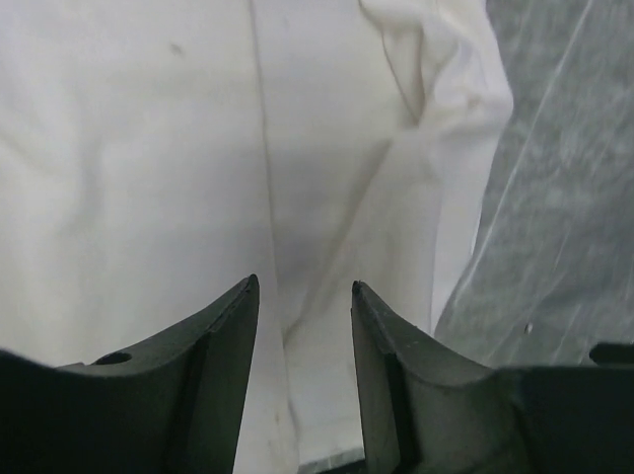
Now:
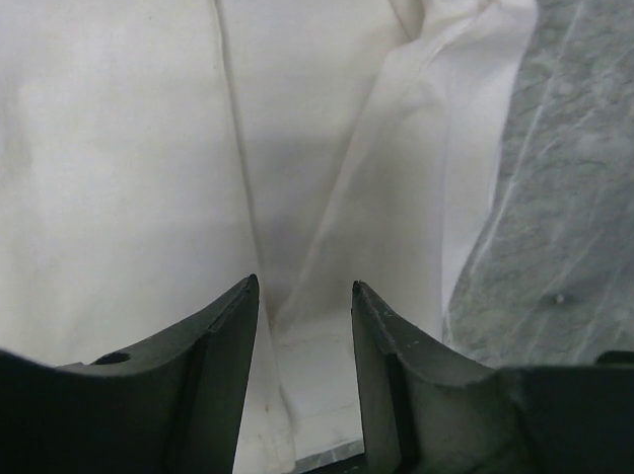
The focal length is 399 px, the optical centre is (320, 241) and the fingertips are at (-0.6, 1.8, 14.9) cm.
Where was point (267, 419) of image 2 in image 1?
[276, 428]
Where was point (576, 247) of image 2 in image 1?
[544, 284]
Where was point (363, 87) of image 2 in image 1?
[375, 153]
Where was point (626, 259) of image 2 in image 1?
[586, 295]
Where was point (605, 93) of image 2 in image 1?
[570, 155]
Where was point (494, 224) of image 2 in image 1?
[475, 264]
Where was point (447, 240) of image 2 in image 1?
[437, 278]
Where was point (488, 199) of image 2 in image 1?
[471, 246]
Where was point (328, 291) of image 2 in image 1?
[335, 320]
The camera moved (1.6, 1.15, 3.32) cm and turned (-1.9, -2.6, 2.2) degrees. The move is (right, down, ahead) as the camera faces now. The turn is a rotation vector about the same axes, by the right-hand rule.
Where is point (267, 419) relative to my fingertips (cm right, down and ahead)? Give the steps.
Match in image 1: (276, 428)
Lens distortion: small
Without the rotation = (276, 428) rotated by (1.9, 2.6, -2.2) degrees = (302, 413)
Shift in x = 302 - 267 = 35 px
Pixels from centre = 302 - 320 = -18 px
Depth = (focal length * move right - pixels from centre * move ahead) / shift = (399 * 1.6 - (-18) * 3.32) / 35 = (638.4 - (-59.76)) / 35 = 698.16 / 35 = 19.9 cm
Right of the camera = (x - centre x) * depth / focal length = (267 - 320) * 19.9 / 399 = -2.6 cm
Down from the camera = (y - centre y) * depth / focal length = (419 - 241) * 19.9 / 399 = 8.9 cm
From the fingertips = (right, down, depth) - fingertips = (-2.6, 8.9, 19.9) - (-0.6, 1.8, 14.9) = (-2.0, 7.1, 5.0) cm
Between the fingers? no
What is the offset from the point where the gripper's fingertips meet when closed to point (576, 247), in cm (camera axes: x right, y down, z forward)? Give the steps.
Match in image 1: (544, 284)
Lens distortion: small
Without the rotation = (544, 284) rotated by (1.9, 2.6, -2.2) degrees = (569, 262)
Shift in y = 262 - 247 = 15 px
Pixels from centre = 262 - 241 = 21 px
Depth = (focal length * move down - pixels from centre * move ahead) / shift = (399 * 1.15 - 21 * 3.32) / 15 = (458.85 - 69.72) / 15 = 389.13 / 15 = 25.9 cm
Right of the camera ≈ 16.9 cm
Down from the camera ≈ 0.4 cm
From the fingertips = (right, down, depth) - fingertips = (16.9, 0.4, 25.9) - (-0.6, 1.8, 14.9) = (17.5, -1.4, 11.0) cm
Between the fingers? no
